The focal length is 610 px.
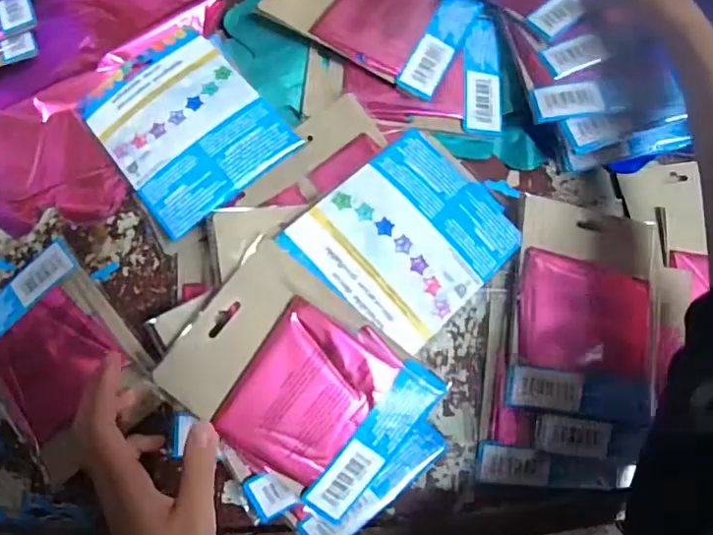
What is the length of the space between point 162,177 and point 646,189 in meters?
0.38

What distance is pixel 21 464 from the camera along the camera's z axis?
1.276ft

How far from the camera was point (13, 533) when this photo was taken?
0.37 meters

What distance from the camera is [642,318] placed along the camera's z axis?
0.41 meters

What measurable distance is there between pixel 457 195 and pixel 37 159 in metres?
0.32

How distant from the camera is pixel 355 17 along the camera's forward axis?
0.46m

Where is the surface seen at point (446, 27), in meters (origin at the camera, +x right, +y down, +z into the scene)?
(0.076, -0.192, 0.457)

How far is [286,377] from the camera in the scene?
14.53 inches

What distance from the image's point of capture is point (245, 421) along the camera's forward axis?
1.194 feet

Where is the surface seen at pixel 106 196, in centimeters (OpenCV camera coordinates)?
(-18.7, -5.6, 43.1)

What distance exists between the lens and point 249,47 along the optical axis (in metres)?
0.46

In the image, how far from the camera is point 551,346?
403 millimetres

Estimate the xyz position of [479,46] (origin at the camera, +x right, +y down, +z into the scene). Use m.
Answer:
(0.103, -0.180, 0.467)

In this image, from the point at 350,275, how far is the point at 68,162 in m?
0.24

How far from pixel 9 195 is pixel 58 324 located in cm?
11.7

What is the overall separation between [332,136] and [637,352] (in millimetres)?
273

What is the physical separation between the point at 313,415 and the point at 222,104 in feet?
0.77

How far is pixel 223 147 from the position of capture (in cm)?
42.0
